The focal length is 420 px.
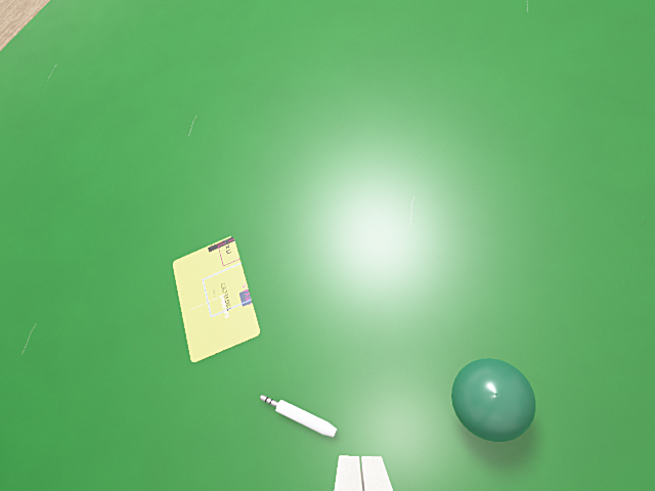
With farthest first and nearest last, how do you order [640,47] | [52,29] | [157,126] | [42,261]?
[52,29], [157,126], [42,261], [640,47]

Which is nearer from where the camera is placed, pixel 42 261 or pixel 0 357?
pixel 0 357

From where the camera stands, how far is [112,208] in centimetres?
38.0

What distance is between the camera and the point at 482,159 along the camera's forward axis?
1.038ft

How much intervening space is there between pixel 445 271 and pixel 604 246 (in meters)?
0.100

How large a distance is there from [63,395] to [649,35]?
52.4 cm

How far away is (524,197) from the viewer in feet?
0.973

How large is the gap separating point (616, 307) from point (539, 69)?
0.197m

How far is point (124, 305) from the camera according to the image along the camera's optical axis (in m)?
0.334

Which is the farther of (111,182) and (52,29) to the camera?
(52,29)

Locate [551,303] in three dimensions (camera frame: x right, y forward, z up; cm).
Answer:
(14.0, 26.4, -3.6)

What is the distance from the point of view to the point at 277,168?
35.6cm

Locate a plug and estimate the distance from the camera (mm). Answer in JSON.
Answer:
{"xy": [301, 416], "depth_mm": 262}

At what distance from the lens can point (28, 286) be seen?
14.33 inches

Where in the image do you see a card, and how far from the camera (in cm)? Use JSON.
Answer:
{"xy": [215, 300], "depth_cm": 31.7}

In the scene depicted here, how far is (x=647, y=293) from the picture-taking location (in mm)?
254

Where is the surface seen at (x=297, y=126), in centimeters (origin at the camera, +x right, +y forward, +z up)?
(-2.6, 37.1, 10.5)

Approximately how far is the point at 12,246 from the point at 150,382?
0.683 feet

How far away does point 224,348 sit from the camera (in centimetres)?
29.9

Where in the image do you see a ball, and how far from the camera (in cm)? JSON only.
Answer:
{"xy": [493, 400], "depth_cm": 21.1}
